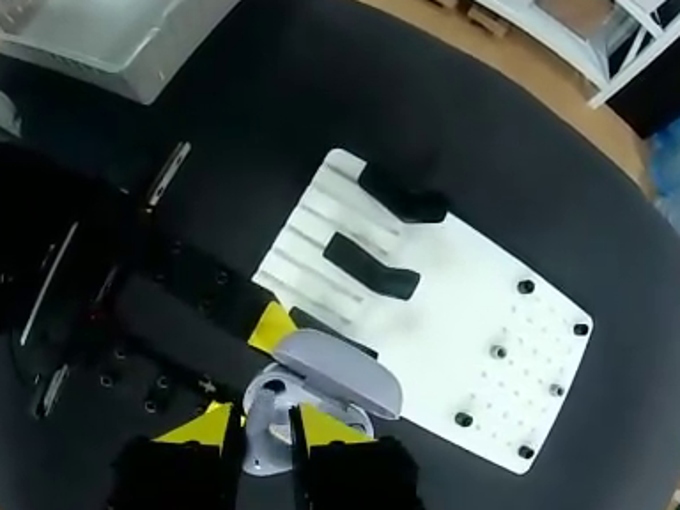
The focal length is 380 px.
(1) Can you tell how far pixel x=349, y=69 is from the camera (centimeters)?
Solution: It's 32.0 cm away.
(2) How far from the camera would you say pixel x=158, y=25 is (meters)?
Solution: Approximately 0.224 m.
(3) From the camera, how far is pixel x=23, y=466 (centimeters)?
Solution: Maybe 21.1 cm.
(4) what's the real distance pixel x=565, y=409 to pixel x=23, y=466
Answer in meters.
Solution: Close to 0.515 m.
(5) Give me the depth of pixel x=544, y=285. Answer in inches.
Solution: Looks like 11.8 in.
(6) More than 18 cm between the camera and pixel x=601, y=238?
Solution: Yep.
